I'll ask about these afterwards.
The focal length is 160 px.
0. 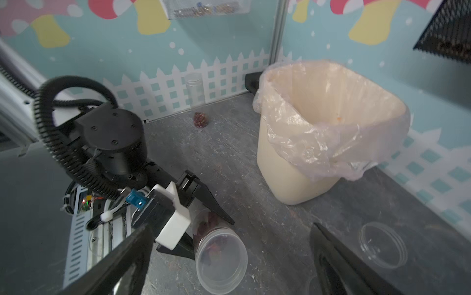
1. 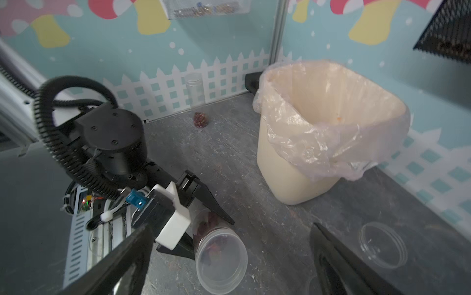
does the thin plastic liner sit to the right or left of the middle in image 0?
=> right
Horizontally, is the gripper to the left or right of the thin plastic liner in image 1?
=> left
